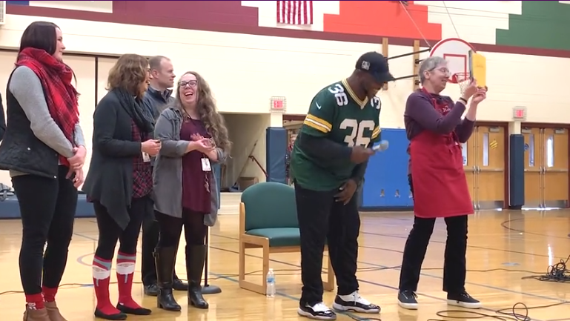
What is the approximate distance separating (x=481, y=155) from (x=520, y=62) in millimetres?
2300

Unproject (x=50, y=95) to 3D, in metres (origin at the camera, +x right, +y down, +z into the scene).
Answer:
(-1.07, -0.30, 2.81)

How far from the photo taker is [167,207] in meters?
3.40

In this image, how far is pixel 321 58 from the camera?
12.9 metres

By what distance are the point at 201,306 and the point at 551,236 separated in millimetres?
5780

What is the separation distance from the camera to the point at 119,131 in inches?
126

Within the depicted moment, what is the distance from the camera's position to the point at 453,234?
3.59m

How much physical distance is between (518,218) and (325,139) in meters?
9.19

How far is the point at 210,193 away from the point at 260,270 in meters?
1.63

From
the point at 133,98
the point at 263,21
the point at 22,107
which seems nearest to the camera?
the point at 22,107

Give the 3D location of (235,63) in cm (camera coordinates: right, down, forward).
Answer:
(-99, -193, 1230)

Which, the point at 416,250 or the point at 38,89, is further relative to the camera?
the point at 416,250

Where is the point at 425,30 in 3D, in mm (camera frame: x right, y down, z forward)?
(3060, -2833, 13523)

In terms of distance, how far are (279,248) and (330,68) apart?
9.30 metres

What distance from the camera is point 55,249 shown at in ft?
9.71

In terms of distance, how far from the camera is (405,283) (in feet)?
11.8

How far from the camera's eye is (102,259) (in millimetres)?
3244

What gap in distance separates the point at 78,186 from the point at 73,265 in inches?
101

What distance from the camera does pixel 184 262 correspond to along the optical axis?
17.8 feet

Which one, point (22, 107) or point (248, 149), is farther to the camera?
point (248, 149)

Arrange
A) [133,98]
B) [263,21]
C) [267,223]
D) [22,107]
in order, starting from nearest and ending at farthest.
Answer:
1. [22,107]
2. [133,98]
3. [267,223]
4. [263,21]

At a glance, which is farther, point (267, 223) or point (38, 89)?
point (267, 223)

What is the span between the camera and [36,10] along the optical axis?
1090 centimetres
